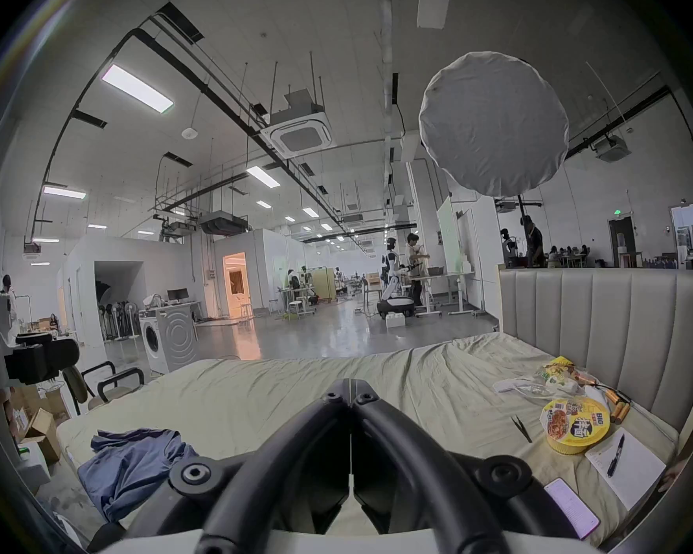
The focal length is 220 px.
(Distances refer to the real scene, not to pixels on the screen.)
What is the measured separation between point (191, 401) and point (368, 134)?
7.086 meters

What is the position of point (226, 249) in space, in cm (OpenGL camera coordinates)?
(-436.8, 103.1, -735.6)

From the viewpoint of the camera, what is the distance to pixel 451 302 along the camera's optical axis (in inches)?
177.34

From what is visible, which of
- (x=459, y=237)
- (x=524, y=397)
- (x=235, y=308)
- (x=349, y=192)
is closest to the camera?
(x=524, y=397)

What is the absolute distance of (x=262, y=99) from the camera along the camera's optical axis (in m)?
3.900

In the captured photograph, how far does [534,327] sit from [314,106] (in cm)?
373.4

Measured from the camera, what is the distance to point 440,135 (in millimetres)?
985

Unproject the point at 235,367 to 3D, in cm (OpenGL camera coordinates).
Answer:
(-64.4, -51.4, -111.6)

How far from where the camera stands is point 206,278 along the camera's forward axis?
690.0cm

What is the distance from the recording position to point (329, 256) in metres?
7.586

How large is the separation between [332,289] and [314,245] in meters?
1.700

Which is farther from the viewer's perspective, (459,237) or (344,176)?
(344,176)

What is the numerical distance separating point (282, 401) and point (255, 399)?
121mm

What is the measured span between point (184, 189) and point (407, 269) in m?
7.868

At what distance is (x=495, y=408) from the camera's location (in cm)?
46.3

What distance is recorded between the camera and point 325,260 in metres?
7.582

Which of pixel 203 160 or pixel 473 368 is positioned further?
pixel 203 160

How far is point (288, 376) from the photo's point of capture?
3.127ft

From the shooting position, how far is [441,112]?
2.909ft

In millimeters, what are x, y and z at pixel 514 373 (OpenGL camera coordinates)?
(591, -336, -589)

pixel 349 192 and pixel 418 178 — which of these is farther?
pixel 349 192

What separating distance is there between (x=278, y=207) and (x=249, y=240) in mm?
1673

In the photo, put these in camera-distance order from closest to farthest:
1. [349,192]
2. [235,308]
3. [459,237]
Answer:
[459,237]
[235,308]
[349,192]
